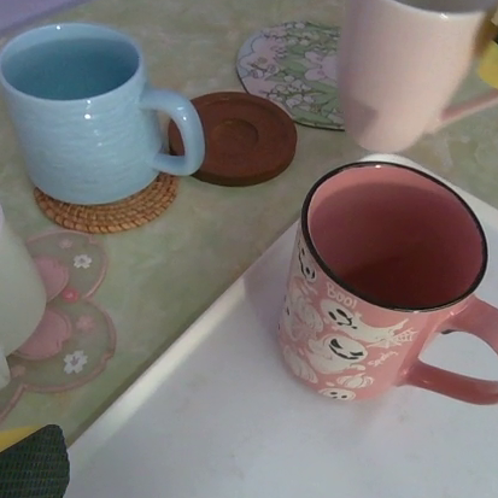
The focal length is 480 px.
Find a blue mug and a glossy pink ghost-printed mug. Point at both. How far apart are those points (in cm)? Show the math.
Blue mug: pixel (106, 138), depth ~ 30.4 cm
Glossy pink ghost-printed mug: pixel (387, 268), depth ~ 28.4 cm
Offset in the image plane ~ 19.5 cm
Depth offset = 30.4 - 28.4 = 2.0 cm
Total distance = sqrt(offset in the image plane**2 + depth offset**2) = sqrt(19.5**2 + 2.0**2) = 19.6 cm
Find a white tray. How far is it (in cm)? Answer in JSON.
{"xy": [221, 463], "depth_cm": 26.2}
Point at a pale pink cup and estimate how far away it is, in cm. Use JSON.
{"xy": [411, 37], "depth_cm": 23.7}
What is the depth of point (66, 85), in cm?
34.4
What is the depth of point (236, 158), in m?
0.389
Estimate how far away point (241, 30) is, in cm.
51.2
